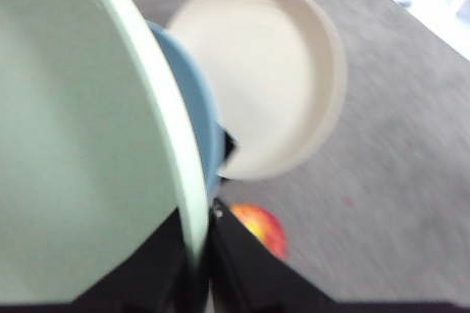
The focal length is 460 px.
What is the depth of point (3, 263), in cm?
21.0
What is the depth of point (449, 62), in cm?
78.2
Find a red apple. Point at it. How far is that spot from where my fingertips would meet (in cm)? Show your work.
Where the fingertips would meet: pixel (200, 214), depth ≈ 13.3 cm
Red apple: pixel (265, 226), depth ≈ 40.3 cm
Forward = object depth - fingertip depth = 40.3 - 13.3 = 27.0 cm
Right of the fingertips ≈ 5.6 cm
Down from the fingertips ≈ 6.5 cm
Distance = sqrt(forward^2 + right^2 + down^2) = sqrt(27.0^2 + 5.6^2 + 6.5^2) = 28.3 cm
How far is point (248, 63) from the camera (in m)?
0.478
